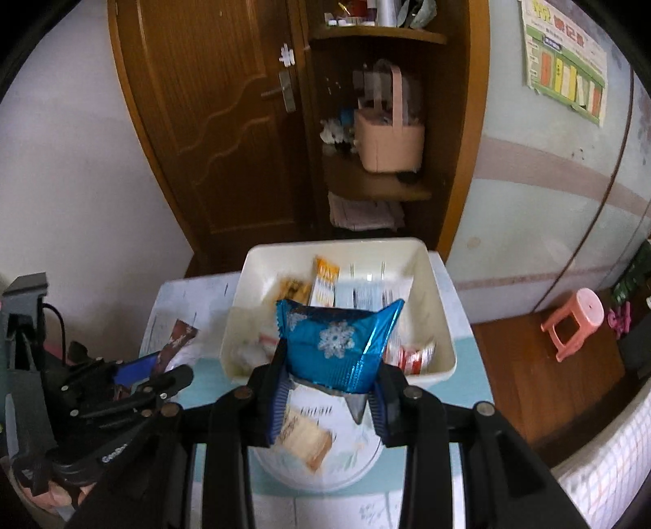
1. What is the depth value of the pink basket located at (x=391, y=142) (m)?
Roughly 0.576m from the viewpoint.
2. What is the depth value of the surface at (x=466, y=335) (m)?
Roughly 0.378m from the viewpoint.
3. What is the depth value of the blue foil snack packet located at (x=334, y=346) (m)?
Roughly 0.093m from the viewpoint.
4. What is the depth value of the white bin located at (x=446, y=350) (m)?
Roughly 0.300m from the viewpoint.
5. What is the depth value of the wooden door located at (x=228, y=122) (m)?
Roughly 0.898m from the viewpoint.
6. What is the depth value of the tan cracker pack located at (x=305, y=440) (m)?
Roughly 0.293m from the viewpoint.
